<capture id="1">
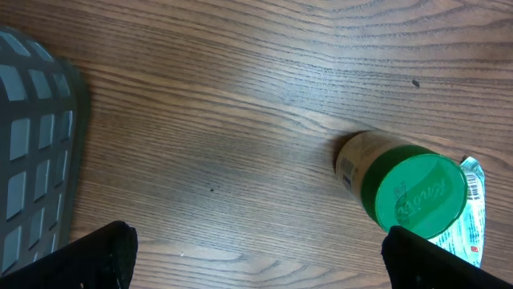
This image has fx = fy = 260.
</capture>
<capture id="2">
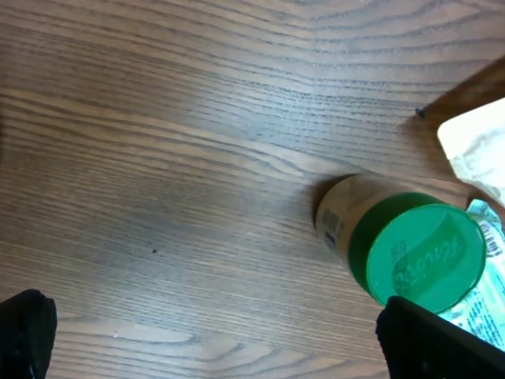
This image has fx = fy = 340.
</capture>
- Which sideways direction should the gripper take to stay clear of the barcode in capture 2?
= left
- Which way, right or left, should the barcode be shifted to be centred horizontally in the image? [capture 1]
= left
